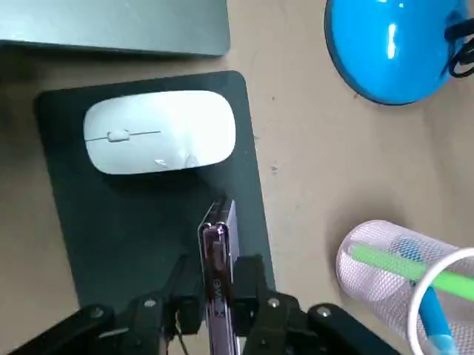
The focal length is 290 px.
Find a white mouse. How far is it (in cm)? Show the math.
Location: (155, 132)
Edge pixels: (85, 139), (234, 124)
Apparent span = √((234 − 85)² + (139 − 124)²) = 150 px
Real span ≈ 11.1 cm
Depth = focal length × real span / apparent span = 290 × 11.1 / 150 = 21.5 cm
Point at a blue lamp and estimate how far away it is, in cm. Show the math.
Location: (390, 51)
Edge pixels: (329, 52), (458, 52)
Apparent span = 458 − 329 = 129 px
Real span ≈ 10.8 cm
Depth = focal length × real span / apparent span = 290 × 10.8 / 129 = 24.3 cm
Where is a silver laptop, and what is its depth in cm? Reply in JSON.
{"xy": [155, 26], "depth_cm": 18.4}
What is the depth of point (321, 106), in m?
0.256
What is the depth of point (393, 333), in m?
0.292
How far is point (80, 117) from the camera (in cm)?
21.9
